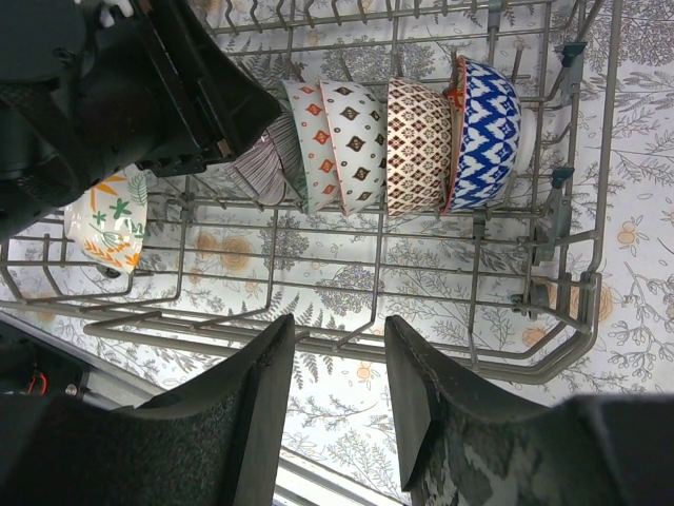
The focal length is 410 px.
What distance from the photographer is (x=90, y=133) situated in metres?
0.20

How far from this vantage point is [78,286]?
1.719ft

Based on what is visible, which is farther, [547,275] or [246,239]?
[246,239]

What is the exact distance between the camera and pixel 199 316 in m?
0.41

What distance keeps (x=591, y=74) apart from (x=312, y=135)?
10.78 inches

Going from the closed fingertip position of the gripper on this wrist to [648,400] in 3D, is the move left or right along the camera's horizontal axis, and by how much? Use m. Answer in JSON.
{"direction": "right", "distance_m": 0.026}

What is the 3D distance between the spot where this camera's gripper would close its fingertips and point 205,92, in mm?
157

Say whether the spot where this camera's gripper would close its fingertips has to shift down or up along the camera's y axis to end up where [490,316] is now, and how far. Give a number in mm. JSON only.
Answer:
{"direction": "down", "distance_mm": 38}

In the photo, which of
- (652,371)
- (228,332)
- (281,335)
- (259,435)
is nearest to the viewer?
(259,435)

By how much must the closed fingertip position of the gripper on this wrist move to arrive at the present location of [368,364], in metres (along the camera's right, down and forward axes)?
(0.029, 0.090, 0.274)

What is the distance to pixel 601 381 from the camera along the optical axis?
0.37 m

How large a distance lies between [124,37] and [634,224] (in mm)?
412

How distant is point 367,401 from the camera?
1.384 feet

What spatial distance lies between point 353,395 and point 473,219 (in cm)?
21.5

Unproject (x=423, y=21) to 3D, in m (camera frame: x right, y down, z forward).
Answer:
(0.085, -0.241, 0.416)

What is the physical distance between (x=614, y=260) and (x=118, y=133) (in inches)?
15.70

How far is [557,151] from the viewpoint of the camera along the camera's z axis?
38.1cm

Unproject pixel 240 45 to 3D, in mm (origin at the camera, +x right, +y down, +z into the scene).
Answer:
(-115, -244, 472)

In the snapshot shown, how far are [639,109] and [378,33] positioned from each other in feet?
0.84

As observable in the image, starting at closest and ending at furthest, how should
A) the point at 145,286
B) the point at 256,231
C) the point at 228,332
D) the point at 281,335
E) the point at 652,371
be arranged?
the point at 281,335 → the point at 228,332 → the point at 652,371 → the point at 256,231 → the point at 145,286

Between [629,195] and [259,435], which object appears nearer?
[259,435]

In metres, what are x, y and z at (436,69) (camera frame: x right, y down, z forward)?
(0.096, -0.190, 0.412)

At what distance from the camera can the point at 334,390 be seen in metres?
0.43

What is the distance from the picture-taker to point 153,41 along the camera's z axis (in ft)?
0.69

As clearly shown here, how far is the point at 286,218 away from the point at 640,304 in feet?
1.14

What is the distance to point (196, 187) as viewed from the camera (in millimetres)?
481

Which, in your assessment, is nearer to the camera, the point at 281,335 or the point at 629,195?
the point at 281,335
